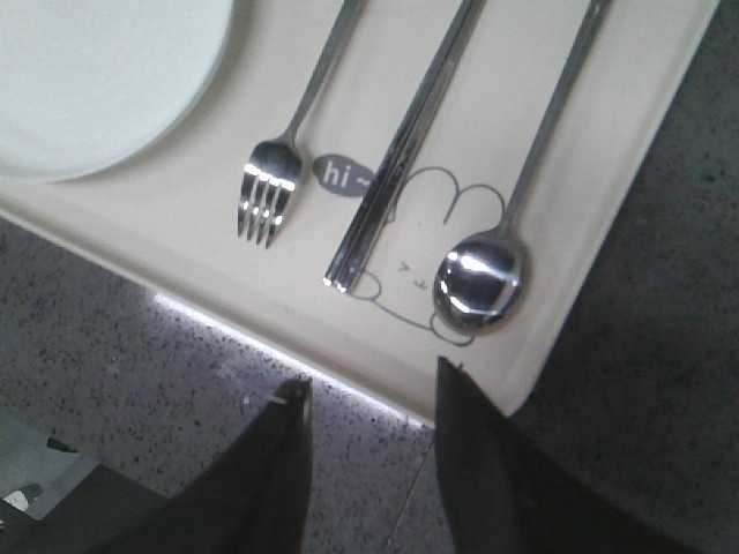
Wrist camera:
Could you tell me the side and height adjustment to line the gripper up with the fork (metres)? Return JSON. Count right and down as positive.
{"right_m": -0.045, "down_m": -0.022}
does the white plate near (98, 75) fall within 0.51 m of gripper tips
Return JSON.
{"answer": true}
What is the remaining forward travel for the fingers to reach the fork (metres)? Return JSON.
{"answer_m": 0.151}
